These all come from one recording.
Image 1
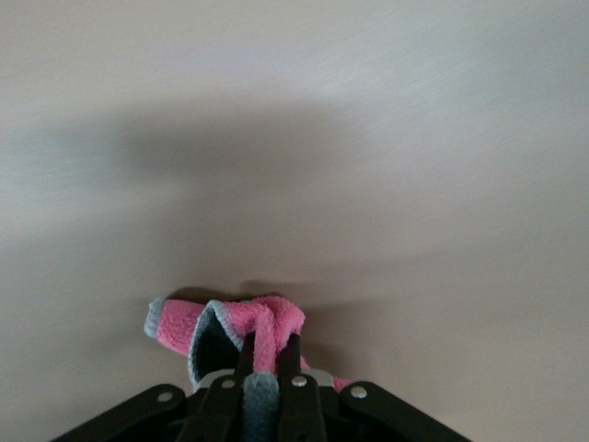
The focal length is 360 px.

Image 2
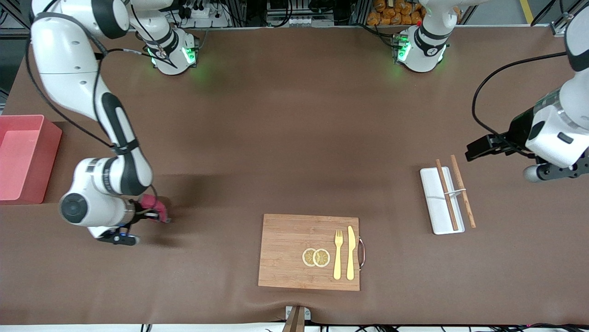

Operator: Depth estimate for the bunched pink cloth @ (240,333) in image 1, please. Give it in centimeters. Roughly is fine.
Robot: I'd say 15 centimeters.
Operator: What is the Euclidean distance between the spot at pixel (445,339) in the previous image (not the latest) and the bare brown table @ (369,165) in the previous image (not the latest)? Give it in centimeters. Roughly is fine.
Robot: 9 centimeters
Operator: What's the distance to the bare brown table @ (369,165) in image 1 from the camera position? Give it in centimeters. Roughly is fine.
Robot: 15 centimeters or so.
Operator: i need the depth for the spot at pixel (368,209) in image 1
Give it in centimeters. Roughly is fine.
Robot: 16 centimeters, roughly.
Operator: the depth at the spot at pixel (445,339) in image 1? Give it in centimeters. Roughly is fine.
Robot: The depth is 17 centimeters.
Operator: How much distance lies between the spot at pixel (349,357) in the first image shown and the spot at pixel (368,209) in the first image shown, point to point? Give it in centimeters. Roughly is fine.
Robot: About 8 centimeters apart.
